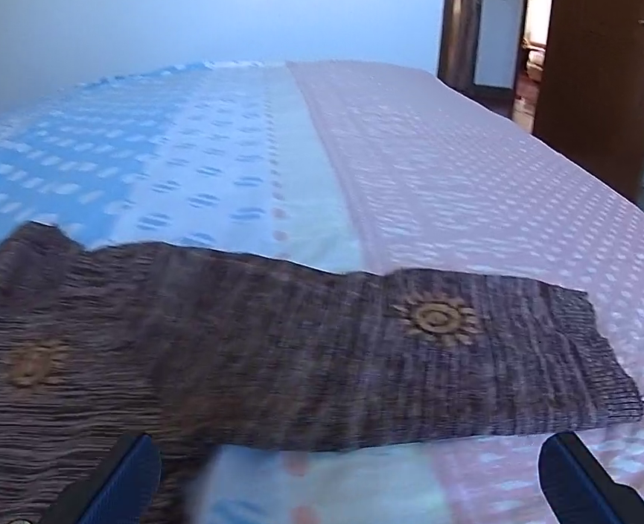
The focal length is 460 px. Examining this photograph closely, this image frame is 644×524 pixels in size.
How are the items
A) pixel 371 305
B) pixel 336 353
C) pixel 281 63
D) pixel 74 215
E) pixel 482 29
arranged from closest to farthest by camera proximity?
pixel 336 353 → pixel 371 305 → pixel 74 215 → pixel 281 63 → pixel 482 29

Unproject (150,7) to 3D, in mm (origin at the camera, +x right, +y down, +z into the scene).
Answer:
(-812, -1205, 1805)

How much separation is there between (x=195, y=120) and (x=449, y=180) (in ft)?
1.398

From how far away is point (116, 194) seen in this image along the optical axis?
0.453 meters

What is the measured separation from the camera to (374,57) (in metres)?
2.105

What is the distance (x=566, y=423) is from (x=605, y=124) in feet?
7.661

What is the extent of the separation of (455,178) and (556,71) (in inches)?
93.60

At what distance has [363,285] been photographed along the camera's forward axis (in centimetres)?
32.3

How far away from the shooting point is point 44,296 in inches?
11.59

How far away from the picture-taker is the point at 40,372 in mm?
236

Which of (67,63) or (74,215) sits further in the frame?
(67,63)

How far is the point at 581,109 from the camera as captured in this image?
211.5 cm

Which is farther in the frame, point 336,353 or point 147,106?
point 147,106

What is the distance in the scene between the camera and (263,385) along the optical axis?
0.779 feet

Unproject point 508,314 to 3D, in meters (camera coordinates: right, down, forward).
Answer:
(0.125, 0.034, 0.289)

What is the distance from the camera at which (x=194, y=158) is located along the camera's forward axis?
0.540 meters

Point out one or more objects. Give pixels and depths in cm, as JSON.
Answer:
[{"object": "bed", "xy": [604, 237], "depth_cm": 39.6}, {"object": "open door", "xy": [619, 13], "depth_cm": 166.7}]

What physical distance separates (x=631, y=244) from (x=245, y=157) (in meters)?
0.447
